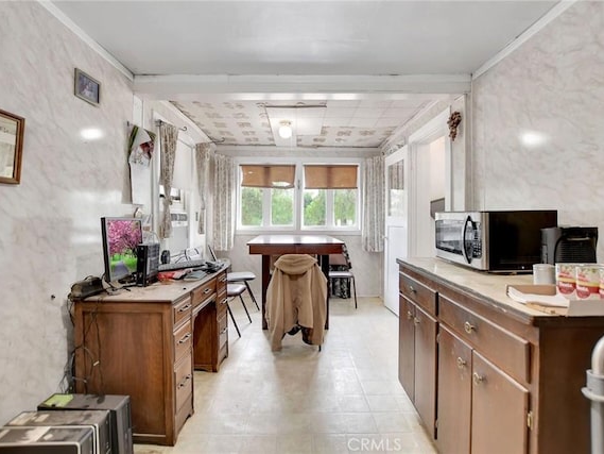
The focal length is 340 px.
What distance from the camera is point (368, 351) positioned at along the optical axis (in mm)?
3302

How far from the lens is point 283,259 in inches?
124

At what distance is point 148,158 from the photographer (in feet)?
9.40

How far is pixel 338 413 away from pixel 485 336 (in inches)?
52.4

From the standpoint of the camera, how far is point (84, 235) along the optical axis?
213 cm

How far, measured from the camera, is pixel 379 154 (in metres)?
5.48

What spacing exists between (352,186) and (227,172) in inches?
80.0

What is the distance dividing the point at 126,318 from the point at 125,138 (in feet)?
4.75

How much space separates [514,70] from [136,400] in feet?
9.91

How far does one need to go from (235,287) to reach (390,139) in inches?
116

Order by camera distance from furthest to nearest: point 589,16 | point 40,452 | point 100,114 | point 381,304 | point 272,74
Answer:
point 381,304 > point 272,74 > point 100,114 > point 589,16 > point 40,452

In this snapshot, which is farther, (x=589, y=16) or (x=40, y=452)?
(x=589, y=16)

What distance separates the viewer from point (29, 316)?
66.2 inches

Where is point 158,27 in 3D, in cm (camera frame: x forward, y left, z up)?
(202, 85, 118)

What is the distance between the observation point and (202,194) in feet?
15.8

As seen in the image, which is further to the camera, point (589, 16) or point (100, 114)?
point (100, 114)

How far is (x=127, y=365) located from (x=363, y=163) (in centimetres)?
446

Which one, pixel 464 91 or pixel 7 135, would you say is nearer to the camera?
pixel 7 135

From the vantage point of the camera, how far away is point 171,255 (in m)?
3.66

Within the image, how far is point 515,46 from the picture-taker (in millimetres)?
2149

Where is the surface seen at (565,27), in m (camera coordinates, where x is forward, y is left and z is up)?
(1.76, -1.36, 1.03)

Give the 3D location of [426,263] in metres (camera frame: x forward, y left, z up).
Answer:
(2.27, -0.83, -0.24)

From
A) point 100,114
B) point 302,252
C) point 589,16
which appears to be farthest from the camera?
point 302,252
